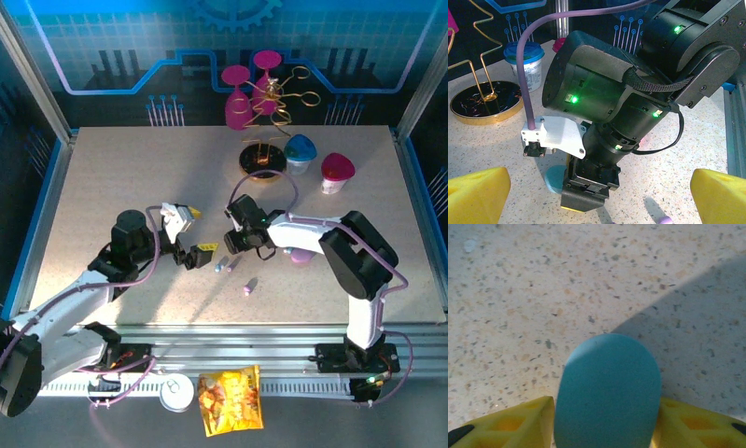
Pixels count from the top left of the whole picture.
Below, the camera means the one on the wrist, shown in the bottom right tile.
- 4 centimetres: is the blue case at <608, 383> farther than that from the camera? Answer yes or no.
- yes
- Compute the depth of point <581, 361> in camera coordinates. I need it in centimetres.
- That's 7.5 centimetres.
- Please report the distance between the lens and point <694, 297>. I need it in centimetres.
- Close to 9.3 centimetres.
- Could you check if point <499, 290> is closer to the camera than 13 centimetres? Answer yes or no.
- yes
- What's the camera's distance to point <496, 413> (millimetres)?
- About 72 millimetres.
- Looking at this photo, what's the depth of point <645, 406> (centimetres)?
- 7.3 centimetres.
